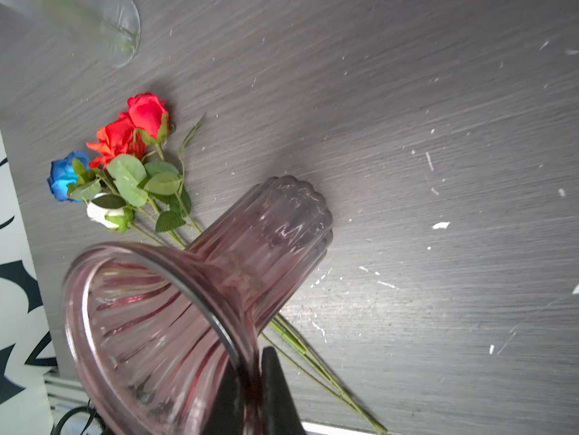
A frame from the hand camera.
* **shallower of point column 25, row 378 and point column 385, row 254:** Point column 385, row 254.
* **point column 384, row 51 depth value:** 9.8 inches.
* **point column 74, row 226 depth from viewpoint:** 15.8 inches.
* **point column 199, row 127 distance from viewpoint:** 12.2 inches.
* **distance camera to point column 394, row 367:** 11.0 inches.
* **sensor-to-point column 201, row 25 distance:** 11.5 inches.
